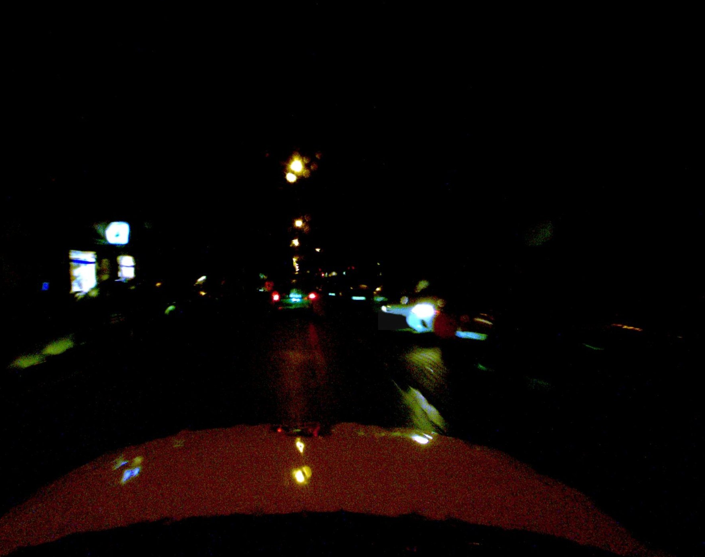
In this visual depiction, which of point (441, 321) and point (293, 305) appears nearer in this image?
point (441, 321)

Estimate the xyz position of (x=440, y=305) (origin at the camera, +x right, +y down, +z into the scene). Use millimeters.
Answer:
(1672, 520, 7846)

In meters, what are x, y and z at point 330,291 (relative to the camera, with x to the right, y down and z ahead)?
(-1.32, 0.79, 23.18)

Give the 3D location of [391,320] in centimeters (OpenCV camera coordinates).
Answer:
(97, 105, 1002)

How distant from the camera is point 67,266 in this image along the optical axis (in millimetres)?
12180

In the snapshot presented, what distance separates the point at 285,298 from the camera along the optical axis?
16652 mm

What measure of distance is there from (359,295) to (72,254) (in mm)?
10815

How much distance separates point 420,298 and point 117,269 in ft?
44.8

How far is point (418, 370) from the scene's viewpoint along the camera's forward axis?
6813 mm

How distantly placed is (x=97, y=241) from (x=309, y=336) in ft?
34.0

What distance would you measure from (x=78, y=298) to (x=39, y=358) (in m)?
1.65

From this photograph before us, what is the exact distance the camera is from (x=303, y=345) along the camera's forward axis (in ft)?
30.1

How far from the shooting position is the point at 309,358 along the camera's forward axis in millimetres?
7626

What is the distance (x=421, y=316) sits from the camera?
31.2 ft

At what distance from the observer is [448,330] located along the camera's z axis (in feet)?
24.7

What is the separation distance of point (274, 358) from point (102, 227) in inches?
479

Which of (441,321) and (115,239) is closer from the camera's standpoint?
(441,321)

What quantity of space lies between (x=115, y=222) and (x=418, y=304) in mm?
14093

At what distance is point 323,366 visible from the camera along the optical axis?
690 cm

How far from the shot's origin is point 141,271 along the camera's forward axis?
1861cm
